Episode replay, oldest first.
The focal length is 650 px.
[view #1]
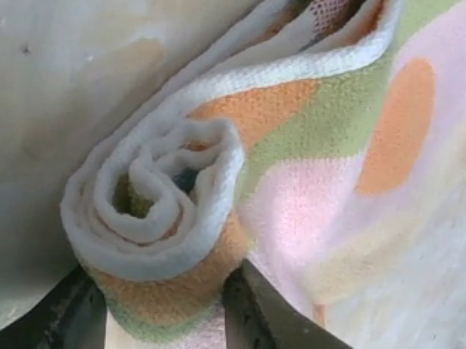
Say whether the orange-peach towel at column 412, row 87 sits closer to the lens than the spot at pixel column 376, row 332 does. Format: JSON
{"value": true}

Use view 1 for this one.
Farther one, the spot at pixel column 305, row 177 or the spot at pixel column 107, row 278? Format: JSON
{"value": "spot at pixel column 305, row 177"}

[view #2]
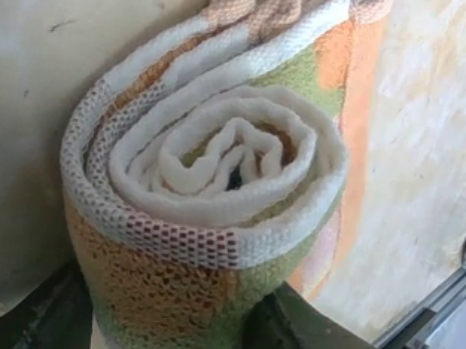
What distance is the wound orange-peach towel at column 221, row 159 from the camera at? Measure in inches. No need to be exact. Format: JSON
{"value_in": 5}

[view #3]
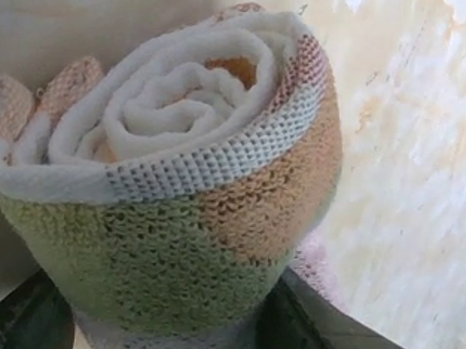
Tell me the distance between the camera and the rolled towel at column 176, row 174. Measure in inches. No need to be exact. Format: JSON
{"value_in": 4}

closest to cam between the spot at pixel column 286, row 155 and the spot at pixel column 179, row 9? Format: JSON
{"value": "spot at pixel column 286, row 155"}

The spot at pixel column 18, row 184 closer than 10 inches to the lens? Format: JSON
{"value": true}

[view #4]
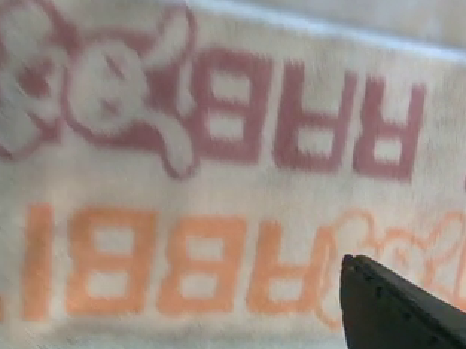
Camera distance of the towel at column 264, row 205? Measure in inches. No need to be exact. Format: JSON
{"value_in": 10}

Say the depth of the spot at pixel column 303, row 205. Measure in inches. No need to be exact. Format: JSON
{"value_in": 11}

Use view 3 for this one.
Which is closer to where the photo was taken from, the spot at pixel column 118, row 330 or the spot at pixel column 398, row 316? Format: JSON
{"value": "spot at pixel column 118, row 330"}

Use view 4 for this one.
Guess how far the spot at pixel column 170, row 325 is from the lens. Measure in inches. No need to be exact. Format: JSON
{"value_in": 10}

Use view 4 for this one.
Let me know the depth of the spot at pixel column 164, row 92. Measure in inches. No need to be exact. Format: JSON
{"value_in": 9}

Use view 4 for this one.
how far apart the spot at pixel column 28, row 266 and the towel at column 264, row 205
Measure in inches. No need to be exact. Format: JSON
{"value_in": 4}

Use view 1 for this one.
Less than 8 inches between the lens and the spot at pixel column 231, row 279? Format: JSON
{"value": true}

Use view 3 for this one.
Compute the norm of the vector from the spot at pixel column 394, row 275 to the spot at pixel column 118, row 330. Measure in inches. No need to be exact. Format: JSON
{"value_in": 10}

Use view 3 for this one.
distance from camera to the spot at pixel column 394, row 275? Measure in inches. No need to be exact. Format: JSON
{"value_in": 14}

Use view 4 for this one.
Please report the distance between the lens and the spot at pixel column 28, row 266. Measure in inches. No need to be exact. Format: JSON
{"value_in": 9}

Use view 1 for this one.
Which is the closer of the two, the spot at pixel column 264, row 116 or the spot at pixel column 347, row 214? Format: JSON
{"value": "spot at pixel column 264, row 116"}

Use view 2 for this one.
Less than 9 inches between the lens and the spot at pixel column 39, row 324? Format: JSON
{"value": true}

